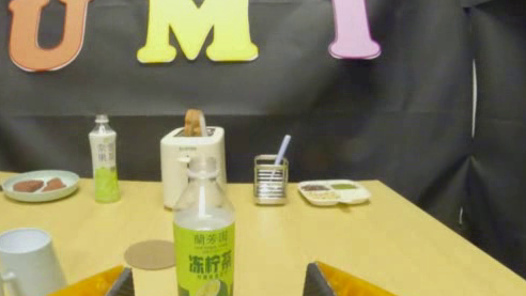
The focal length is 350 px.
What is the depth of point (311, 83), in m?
0.948
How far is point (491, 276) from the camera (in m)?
0.320
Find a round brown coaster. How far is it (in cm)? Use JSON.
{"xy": [151, 253], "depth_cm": 48.7}
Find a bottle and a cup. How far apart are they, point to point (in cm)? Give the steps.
Bottle: pixel (202, 211), depth: about 30.6 cm
Cup: pixel (22, 246), depth: about 32.7 cm
Offset in the image plane: about 22.3 cm
Depth offset = 32.7 - 30.6 = 2.1 cm
Distance = sqrt(offset in the image plane^2 + depth offset^2) = sqrt(22.3^2 + 2.1^2) = 22.4 cm
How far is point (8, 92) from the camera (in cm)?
95.5
